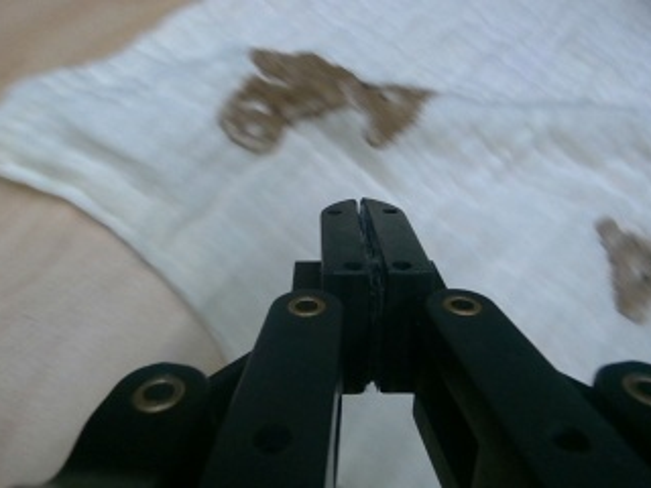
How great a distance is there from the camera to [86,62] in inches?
6.60

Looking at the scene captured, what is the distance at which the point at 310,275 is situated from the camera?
3.64 inches

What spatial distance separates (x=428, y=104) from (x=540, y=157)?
4.9 centimetres

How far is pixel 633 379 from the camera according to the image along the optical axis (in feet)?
0.20

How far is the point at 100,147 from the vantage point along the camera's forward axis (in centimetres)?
15.5

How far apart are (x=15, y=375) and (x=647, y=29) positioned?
0.30 m

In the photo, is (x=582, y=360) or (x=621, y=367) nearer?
(x=621, y=367)

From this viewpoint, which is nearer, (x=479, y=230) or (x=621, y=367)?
(x=621, y=367)

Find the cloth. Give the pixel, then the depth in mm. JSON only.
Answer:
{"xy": [466, 153], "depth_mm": 172}

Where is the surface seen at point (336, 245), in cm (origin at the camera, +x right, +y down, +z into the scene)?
(0.2, 0.0, 9.2)

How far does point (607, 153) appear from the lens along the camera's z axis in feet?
0.59

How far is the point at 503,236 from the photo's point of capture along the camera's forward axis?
16.0 centimetres

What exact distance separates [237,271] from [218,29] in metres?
0.10

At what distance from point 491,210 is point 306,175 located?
2.74 inches

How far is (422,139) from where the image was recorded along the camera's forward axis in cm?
17.2

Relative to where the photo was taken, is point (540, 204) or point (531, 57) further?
point (531, 57)

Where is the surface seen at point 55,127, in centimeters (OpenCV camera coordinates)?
(-9.6, -4.2, 15.6)

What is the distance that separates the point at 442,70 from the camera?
187 millimetres
